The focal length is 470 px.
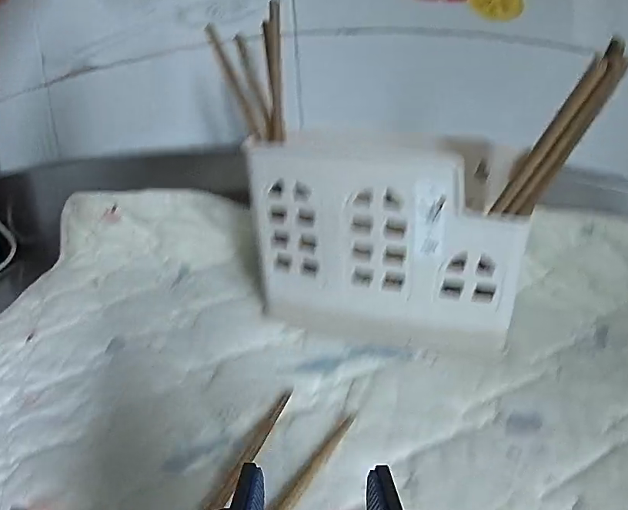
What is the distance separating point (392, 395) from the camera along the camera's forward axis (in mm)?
289

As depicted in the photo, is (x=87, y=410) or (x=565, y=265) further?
(x=565, y=265)

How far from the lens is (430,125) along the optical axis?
0.405 meters

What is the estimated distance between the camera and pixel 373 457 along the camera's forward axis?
243 mm

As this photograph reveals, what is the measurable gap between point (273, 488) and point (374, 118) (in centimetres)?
32.3

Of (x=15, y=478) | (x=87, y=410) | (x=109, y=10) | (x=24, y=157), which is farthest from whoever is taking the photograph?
(x=24, y=157)

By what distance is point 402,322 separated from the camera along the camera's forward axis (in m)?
0.327

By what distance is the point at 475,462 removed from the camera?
9.21 inches

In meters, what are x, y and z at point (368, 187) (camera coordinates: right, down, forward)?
(0.033, -0.043, 0.293)

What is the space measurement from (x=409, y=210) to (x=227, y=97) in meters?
0.253

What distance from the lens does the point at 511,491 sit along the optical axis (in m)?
0.212

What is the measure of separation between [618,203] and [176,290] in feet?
1.324

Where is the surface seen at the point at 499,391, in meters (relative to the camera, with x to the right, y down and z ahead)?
(0.123, 0.085, 0.285)

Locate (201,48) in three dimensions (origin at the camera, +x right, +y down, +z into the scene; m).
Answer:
(-0.109, -0.212, 0.436)

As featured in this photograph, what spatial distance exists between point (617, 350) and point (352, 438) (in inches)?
9.04

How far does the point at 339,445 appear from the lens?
0.830ft

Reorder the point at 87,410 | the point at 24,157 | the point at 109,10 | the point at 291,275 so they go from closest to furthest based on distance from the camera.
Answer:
the point at 87,410 → the point at 291,275 → the point at 109,10 → the point at 24,157

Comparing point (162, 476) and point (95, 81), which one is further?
point (95, 81)

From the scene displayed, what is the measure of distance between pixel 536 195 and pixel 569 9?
203 mm

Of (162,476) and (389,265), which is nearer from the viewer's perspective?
(162,476)

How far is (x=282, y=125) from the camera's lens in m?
0.355

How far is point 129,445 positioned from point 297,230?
181 mm

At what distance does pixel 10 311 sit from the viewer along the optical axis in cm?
42.8
